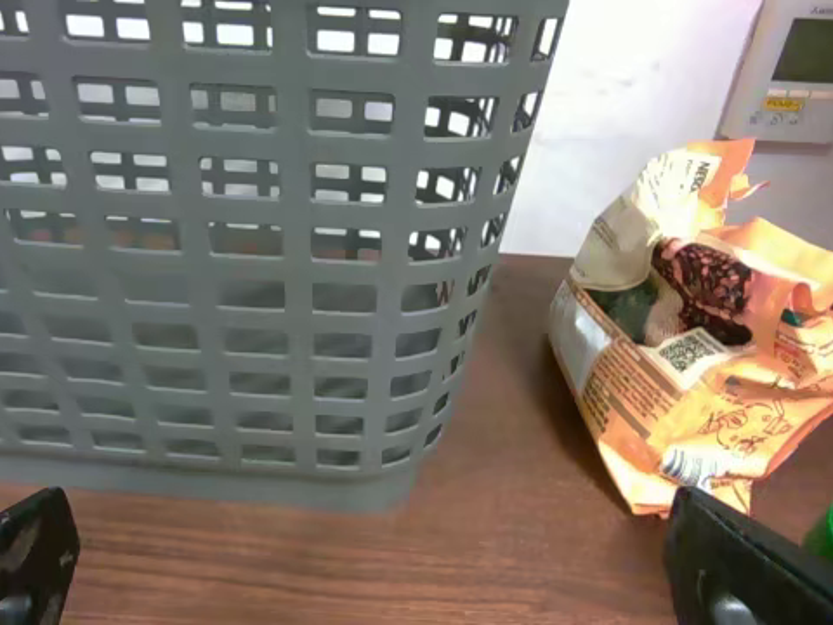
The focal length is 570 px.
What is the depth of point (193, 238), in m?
0.198
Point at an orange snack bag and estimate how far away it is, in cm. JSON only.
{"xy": [696, 323], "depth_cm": 29.8}
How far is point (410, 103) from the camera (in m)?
0.171
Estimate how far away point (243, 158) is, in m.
0.181
